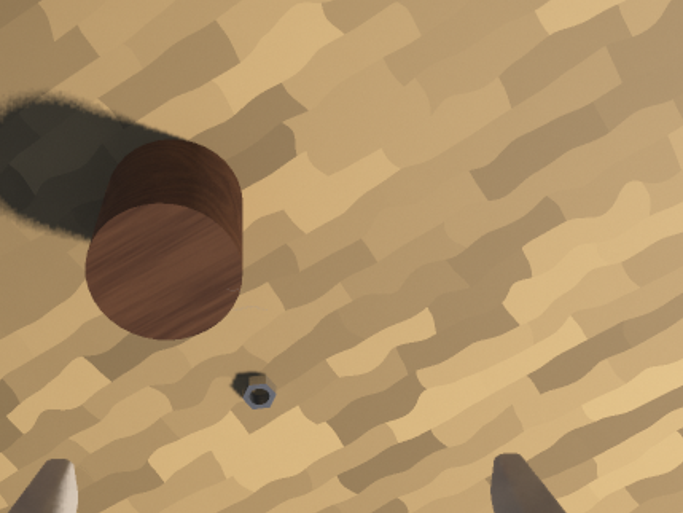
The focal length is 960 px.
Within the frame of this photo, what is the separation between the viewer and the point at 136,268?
0.783 ft

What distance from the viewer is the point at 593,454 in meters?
0.337

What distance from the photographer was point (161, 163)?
253mm

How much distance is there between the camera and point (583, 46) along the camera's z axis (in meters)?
0.267

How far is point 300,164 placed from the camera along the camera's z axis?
27.5 cm

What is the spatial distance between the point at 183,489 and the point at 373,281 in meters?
0.103

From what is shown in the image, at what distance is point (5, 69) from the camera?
0.834 feet

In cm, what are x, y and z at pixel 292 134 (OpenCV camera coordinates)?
(-1.4, -3.4, 27.1)

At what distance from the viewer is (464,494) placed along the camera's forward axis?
13.40 inches

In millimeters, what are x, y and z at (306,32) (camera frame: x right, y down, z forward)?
(-9, -60, 257)

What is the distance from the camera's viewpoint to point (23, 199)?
0.894ft

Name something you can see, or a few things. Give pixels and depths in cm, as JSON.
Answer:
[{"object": "cylinder", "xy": [167, 241], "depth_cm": 23.6}, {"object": "nut", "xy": [258, 400], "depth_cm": 31.0}]
